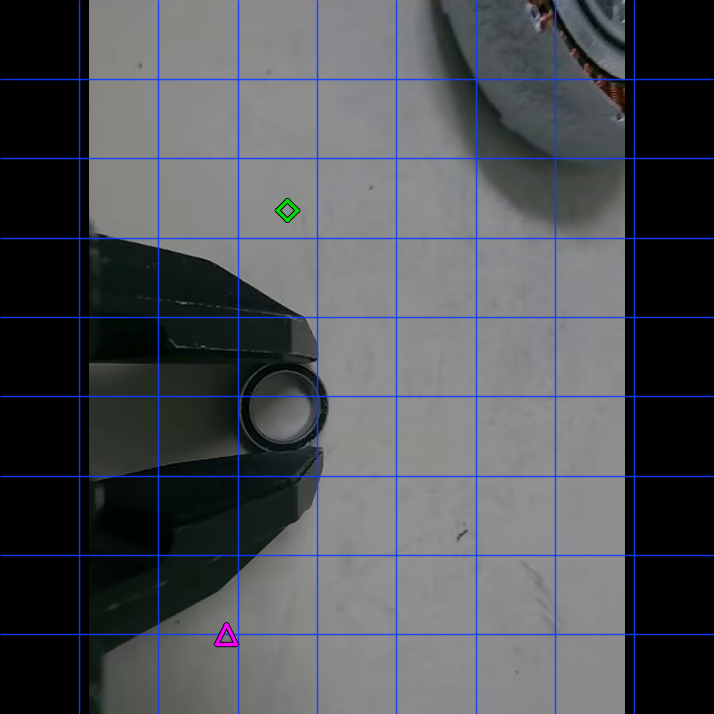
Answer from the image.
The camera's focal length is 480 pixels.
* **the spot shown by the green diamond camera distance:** 10.5 cm.
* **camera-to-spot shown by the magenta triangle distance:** 9.7 cm.
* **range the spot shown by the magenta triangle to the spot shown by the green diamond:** 9.0 cm.
